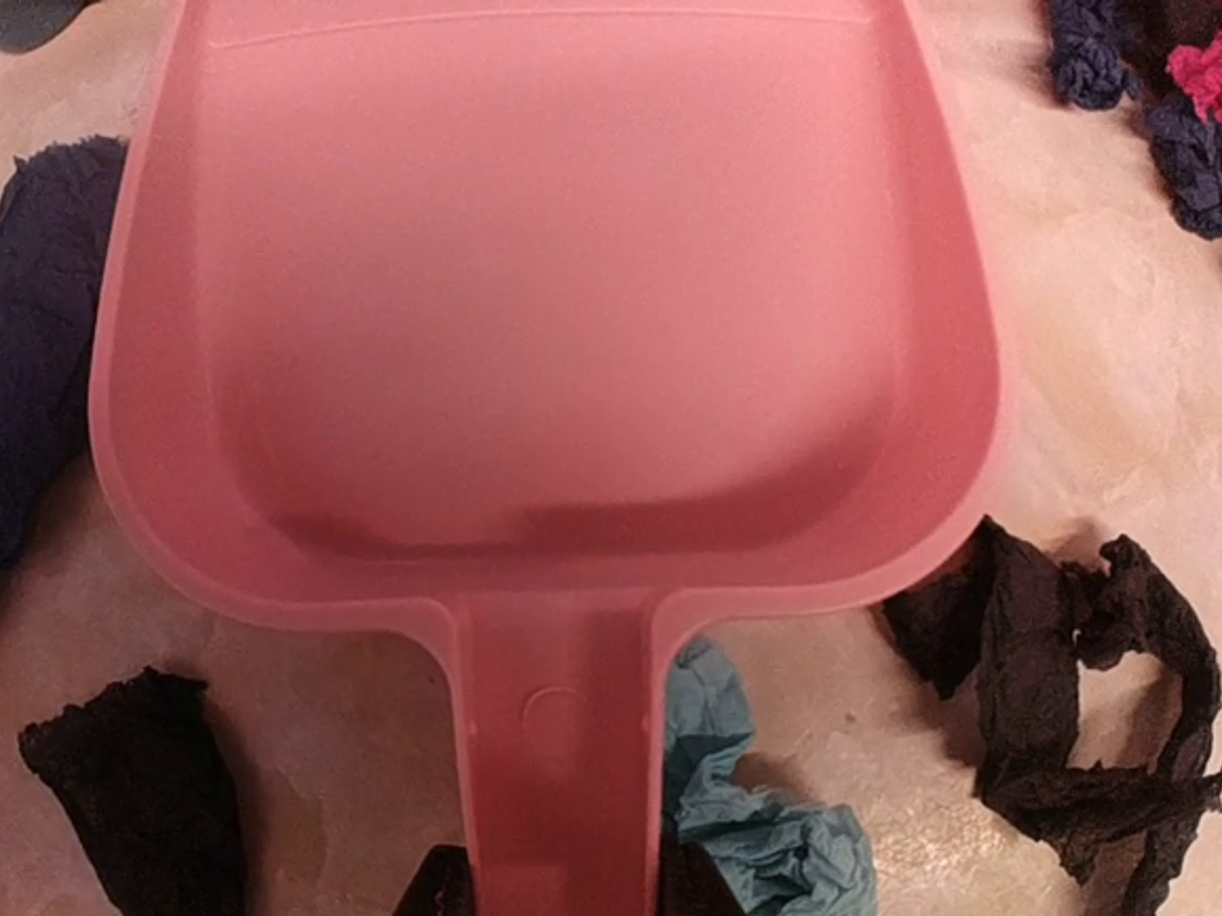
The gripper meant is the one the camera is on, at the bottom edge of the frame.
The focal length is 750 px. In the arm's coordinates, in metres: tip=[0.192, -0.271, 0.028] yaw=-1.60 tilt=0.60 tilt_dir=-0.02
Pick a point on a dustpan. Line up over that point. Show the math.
Dustpan: pixel (547, 336)
Where the gripper would land: (566, 875)
Gap right in the image ≈ 0.000 m
Gap up in the image ≈ 0.082 m
Image right, in the arm's axes = (cos(yaw), sin(yaw)) = (cos(-1.60), sin(-1.60)) = (-0.029, -1.000)
Image up, in the arm's axes = (-sin(yaw), cos(yaw)) = (1.000, -0.029)
Move = gap right × image right + gap up × image up = 0.000 × (-0.029, -1.000) + 0.082 × (1.000, -0.029) = (0.082, -0.002) m
Target = tip + move = (0.192, -0.271) + (0.082, -0.002) = (0.274, -0.273) m
Distance to move = √(0.082² + (-0.002)²) = 0.082 m
Lined up before the move (within 0.02 m)? 0.082 ≥ 0.02, so no
